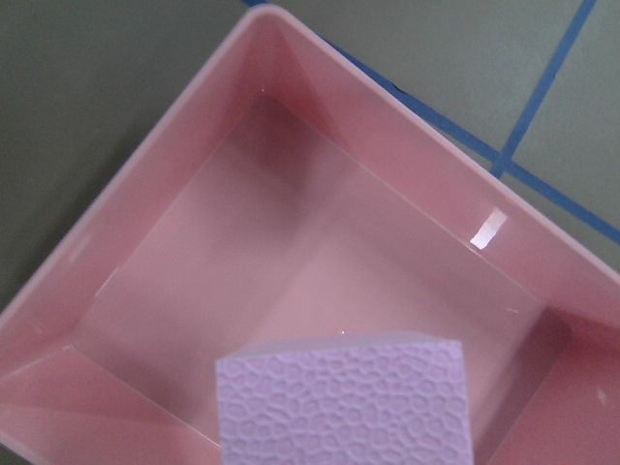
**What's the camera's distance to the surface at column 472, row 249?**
0.337 metres

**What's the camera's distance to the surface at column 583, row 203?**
0.351 metres

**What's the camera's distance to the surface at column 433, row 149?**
0.239 metres

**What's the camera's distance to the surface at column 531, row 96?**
0.345 metres

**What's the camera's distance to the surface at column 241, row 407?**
0.108 metres

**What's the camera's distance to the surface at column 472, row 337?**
0.337 metres

